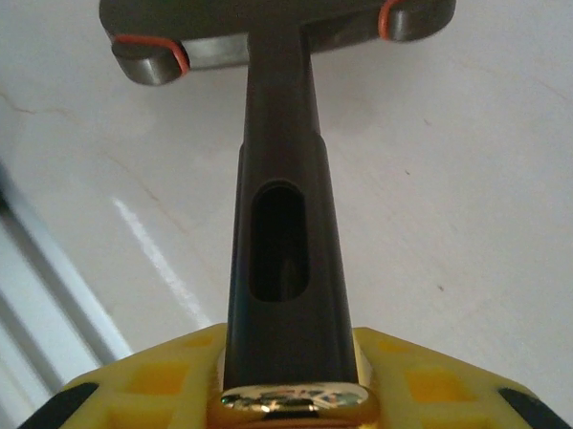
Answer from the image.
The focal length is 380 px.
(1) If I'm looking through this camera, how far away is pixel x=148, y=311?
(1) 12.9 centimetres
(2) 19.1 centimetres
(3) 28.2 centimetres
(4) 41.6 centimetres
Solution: 2
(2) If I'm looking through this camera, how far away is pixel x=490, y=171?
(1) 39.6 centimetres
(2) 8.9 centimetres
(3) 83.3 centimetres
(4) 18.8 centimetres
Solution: 4
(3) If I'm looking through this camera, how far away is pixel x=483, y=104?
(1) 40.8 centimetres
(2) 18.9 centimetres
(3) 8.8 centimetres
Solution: 2
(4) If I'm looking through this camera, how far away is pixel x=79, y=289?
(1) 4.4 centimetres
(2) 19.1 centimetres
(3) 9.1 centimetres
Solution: 2
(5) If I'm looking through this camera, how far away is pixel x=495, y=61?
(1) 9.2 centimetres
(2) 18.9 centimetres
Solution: 2
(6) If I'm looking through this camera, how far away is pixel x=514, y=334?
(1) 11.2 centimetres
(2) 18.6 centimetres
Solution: 2
